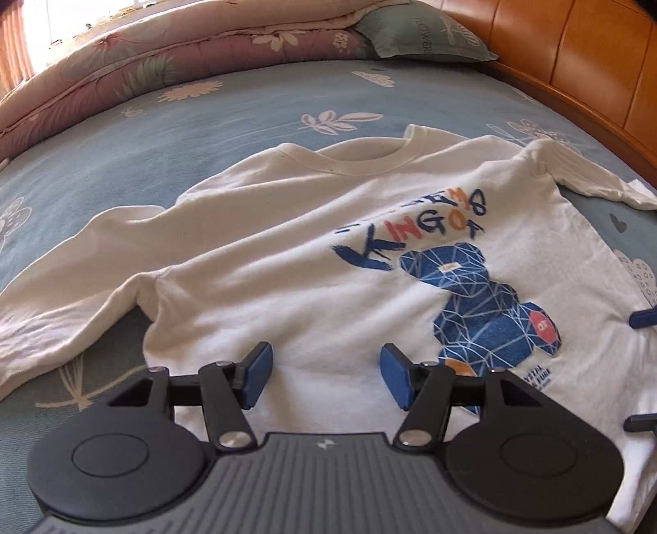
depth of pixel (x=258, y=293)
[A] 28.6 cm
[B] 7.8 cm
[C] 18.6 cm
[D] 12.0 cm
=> [C]
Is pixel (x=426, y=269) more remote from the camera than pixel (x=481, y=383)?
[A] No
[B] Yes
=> [B]
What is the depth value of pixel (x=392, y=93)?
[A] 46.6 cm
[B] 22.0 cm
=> [A]
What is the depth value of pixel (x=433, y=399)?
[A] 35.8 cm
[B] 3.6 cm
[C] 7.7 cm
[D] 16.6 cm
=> [C]
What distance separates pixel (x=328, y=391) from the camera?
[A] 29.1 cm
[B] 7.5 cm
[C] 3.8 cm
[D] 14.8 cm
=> [D]
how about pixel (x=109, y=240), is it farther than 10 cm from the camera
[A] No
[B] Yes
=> [B]
